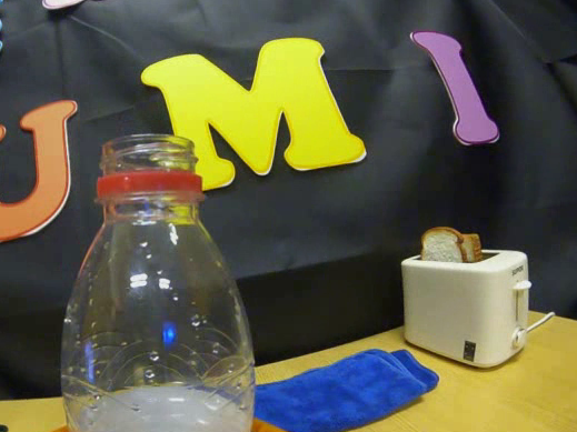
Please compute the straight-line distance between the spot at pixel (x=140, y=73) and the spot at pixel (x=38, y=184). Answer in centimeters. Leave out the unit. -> 28.9
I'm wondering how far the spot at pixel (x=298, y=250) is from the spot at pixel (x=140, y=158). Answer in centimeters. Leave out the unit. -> 46.6
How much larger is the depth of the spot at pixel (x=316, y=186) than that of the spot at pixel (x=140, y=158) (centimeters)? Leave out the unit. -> 48.6
